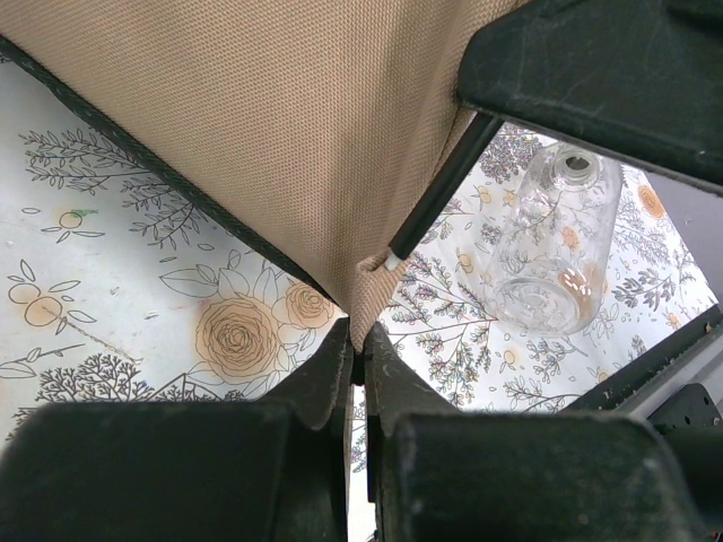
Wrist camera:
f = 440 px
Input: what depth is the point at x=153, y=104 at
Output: 124 mm
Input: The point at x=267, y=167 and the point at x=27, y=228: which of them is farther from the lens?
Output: The point at x=27, y=228
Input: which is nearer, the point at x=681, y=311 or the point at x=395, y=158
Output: The point at x=395, y=158
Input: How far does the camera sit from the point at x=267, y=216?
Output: 139 mm
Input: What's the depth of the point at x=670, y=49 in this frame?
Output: 74 mm
